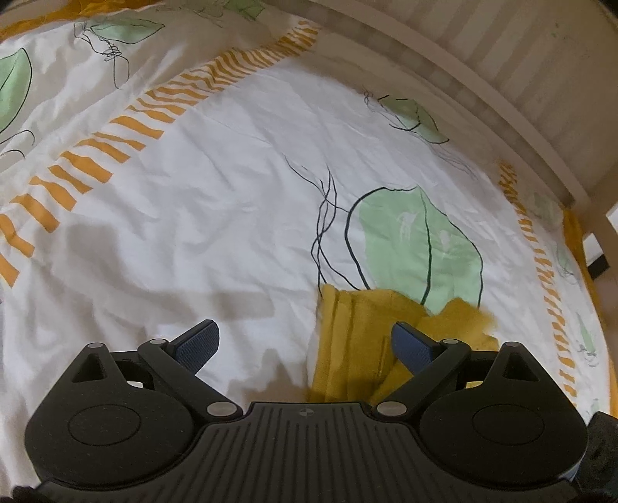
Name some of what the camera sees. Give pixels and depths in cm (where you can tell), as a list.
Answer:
- mustard-yellow garment [355,341]: 23.8 cm
- orange striped band [115,135]

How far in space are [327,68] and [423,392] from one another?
822 millimetres

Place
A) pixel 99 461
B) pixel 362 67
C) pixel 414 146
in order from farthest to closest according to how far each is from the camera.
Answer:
1. pixel 362 67
2. pixel 414 146
3. pixel 99 461

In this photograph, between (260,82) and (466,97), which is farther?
(466,97)

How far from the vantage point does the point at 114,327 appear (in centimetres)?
16.6

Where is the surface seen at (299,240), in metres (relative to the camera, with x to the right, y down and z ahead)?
(-0.007, -0.019, 0.286)

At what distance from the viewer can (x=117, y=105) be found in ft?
0.960

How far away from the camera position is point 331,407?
6.3 cm

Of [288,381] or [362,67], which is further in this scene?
[362,67]

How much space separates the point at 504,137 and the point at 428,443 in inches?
46.80

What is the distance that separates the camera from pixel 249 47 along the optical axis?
536 mm

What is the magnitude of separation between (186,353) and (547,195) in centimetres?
130.9

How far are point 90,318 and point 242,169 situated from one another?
22.1 cm

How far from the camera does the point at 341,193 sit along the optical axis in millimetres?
364

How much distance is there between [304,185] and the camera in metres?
0.336

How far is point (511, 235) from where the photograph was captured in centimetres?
53.3

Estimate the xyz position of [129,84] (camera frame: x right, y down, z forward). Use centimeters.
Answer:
(-26.5, -26.2, 31.3)

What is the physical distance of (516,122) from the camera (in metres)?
0.749
